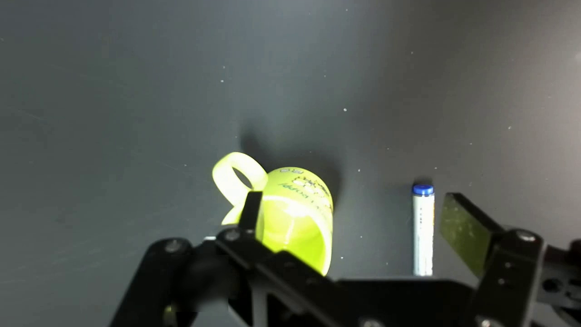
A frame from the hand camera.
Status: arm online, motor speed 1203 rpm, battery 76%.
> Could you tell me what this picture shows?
A black gripper reaches over a dark surface where a yellow-green mug lies on its side and a white marker with a blue end rests to its right.
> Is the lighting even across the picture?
No, it's brighter toward the right.
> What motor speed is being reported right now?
1203 rpm
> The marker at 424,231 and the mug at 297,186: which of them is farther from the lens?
The marker
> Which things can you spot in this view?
I can see a mug, a marker and the gripper's black fingers on or above a dark surface.
